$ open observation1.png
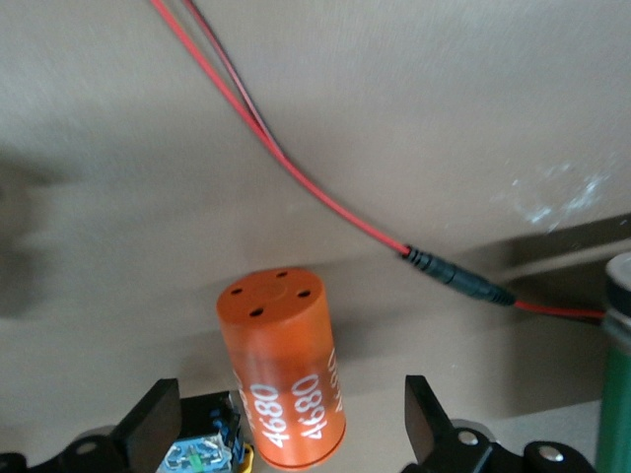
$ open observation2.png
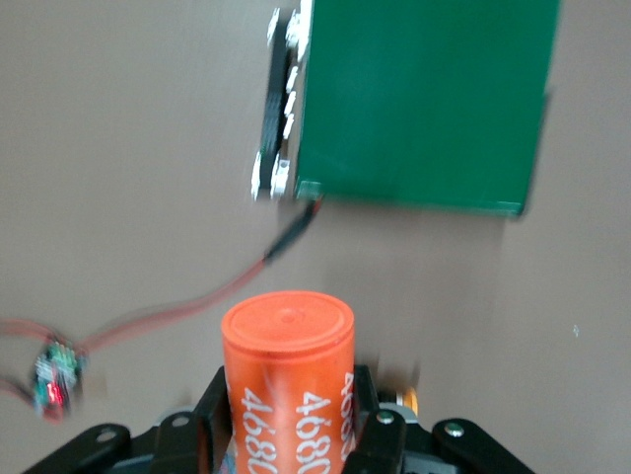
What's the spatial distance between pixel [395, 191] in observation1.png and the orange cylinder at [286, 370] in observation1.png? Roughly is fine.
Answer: roughly 0.09 m
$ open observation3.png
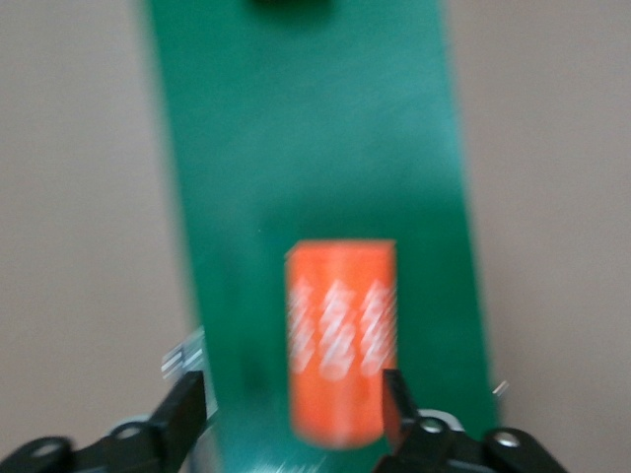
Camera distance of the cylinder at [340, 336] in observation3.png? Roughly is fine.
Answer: That's 0.16 m.
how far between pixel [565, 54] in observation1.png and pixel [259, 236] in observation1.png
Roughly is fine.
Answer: Around 0.14 m, point to point.
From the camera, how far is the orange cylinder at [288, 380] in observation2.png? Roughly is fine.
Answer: I'd say 0.12 m.
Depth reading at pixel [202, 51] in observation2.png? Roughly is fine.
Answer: 0.30 m, roughly.
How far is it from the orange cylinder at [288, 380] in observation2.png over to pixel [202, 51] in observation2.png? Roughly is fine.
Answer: Around 0.28 m, point to point.
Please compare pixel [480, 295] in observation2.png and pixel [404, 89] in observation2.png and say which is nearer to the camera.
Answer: Pixel [404, 89] in observation2.png is closer.
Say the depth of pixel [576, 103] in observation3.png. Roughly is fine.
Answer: 0.26 m.
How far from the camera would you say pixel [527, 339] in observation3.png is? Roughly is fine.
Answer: Looks like 0.27 m.
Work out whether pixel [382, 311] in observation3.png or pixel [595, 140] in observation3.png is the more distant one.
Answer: Farther: pixel [595, 140] in observation3.png
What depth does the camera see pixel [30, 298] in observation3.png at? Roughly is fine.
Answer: It's about 0.26 m away.
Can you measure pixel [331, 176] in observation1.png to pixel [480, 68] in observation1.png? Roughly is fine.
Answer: Close to 0.07 m.
